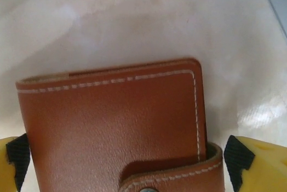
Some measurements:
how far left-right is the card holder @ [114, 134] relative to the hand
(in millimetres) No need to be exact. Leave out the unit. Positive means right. -5
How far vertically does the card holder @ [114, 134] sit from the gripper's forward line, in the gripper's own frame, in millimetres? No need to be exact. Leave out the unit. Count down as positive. -9
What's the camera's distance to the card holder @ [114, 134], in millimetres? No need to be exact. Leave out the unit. 88
